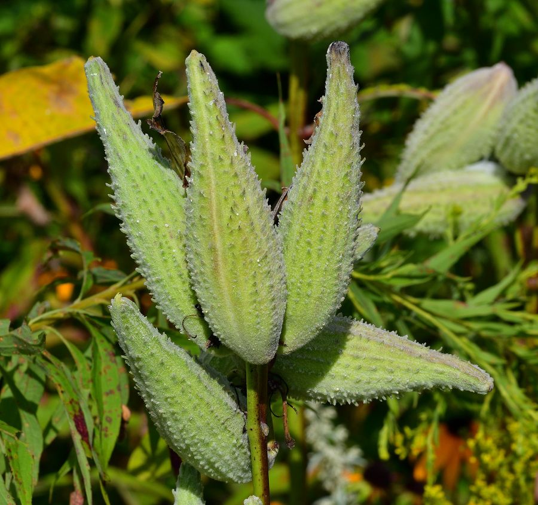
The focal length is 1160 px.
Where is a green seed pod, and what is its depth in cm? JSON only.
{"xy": [231, 230], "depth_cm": 33.8}
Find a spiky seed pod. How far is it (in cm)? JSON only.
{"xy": [323, 209], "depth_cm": 34.7}
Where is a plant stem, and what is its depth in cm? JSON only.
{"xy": [256, 427], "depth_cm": 35.3}
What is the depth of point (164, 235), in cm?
35.6
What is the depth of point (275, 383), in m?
0.378
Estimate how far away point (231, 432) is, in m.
0.356
